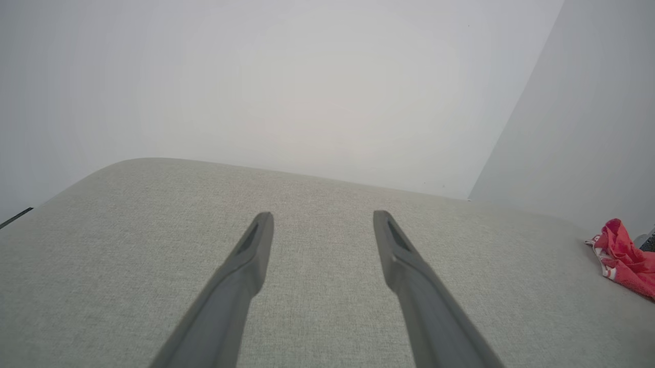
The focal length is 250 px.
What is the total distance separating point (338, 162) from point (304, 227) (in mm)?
441

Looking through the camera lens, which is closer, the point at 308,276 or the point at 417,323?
the point at 417,323

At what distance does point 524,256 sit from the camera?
0.386 meters

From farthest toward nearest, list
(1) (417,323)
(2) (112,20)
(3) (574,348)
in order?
(2) (112,20), (3) (574,348), (1) (417,323)

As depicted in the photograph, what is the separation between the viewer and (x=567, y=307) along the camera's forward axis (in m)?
0.307

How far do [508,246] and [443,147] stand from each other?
0.418 m

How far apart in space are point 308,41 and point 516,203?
82.1 cm

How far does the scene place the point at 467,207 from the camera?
528 millimetres

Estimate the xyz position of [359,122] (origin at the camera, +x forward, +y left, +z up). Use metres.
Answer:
(0.700, -0.089, 0.204)

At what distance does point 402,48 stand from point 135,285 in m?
0.699

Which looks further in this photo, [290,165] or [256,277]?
[290,165]

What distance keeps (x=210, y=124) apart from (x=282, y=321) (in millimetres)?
619

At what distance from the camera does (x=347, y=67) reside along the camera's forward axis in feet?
2.066

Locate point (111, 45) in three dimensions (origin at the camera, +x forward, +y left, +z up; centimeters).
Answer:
(57.3, 52.4, 36.4)

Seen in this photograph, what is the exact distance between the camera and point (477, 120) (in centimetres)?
71.6

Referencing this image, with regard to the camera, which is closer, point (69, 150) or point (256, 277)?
point (256, 277)

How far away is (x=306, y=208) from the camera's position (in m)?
0.389

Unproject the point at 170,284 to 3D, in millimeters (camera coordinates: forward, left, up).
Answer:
(235, 151, -86)

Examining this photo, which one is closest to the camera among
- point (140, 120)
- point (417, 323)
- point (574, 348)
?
point (417, 323)

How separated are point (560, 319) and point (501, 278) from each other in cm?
7.5

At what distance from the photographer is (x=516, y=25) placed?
601mm

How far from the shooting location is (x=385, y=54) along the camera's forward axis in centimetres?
62.0

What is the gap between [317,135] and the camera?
713 mm
